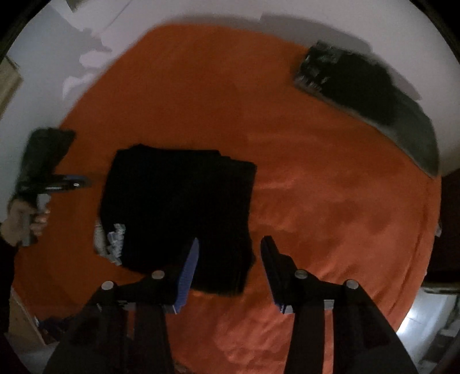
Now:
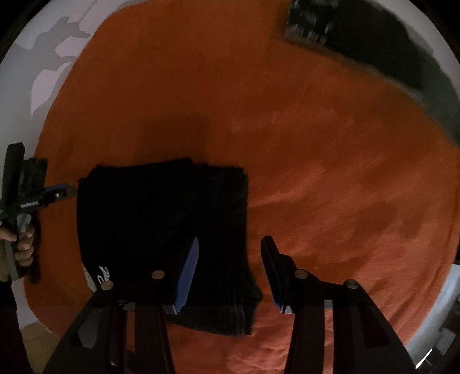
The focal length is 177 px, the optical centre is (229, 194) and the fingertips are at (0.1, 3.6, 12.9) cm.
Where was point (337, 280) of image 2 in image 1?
[314, 258]
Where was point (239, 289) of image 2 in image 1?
[236, 255]
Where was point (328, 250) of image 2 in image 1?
[307, 230]
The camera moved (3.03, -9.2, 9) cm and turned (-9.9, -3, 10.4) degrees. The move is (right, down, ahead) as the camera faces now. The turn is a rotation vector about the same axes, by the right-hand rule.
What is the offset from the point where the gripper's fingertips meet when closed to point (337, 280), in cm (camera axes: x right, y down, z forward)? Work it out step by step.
In image 1: (314, 258)
Lens distortion: too large to triangulate
Depth by eye ~ 20.0 cm
Right of the camera ~ 15.8 cm
Down from the camera ~ 12.6 cm
Offset = (right, down, depth) - fingertips = (15.8, 12.6, 20.0) - (0.1, 3.6, 12.9) = (15.7, 9.0, 7.1) cm
Would closing now pinch that exact spot? no
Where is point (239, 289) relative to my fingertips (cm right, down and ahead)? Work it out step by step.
In image 1: (236, 255)
Lens distortion: too large to triangulate
Depth by eye ~ 21.7 cm
Right of the camera ~ 1.4 cm
Down from the camera ~ 13.0 cm
Offset = (right, down, depth) - fingertips = (1.4, 13.0, 21.7) - (0.1, 3.6, 12.9) = (1.3, 9.4, 8.8) cm
Would closing now pinch that exact spot? no
